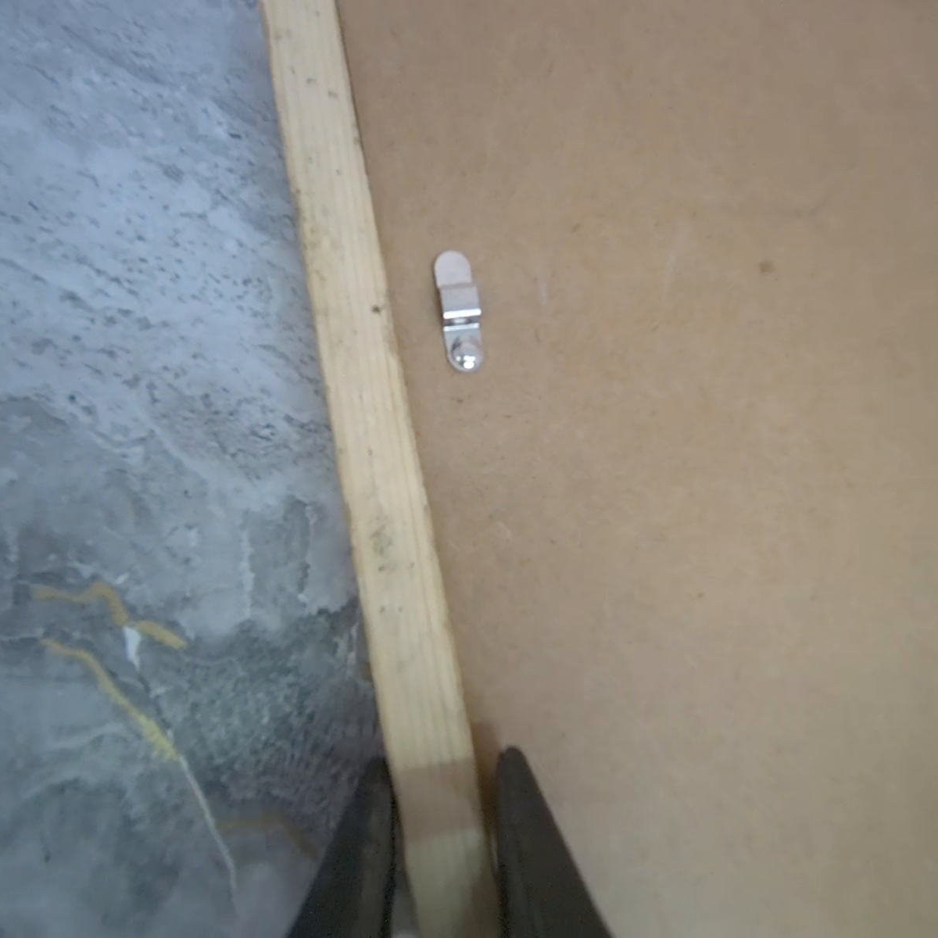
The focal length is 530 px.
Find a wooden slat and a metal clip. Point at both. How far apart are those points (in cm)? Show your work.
Wooden slat: at (414, 666), depth ≈ 8.9 cm
Metal clip: at (451, 268), depth ≈ 10.9 cm
Offset in the image plane ≈ 7.0 cm
Depth offset = 10.9 - 8.9 = 2.0 cm
Total distance = √(offset in the image plane² + depth offset²) = √(7.0² + 2.0²) = 7.3 cm
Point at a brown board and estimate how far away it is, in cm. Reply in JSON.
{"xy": [815, 457], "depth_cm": 11.8}
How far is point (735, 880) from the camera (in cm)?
10.4
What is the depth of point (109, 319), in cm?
10.7
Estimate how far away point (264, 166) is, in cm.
11.6
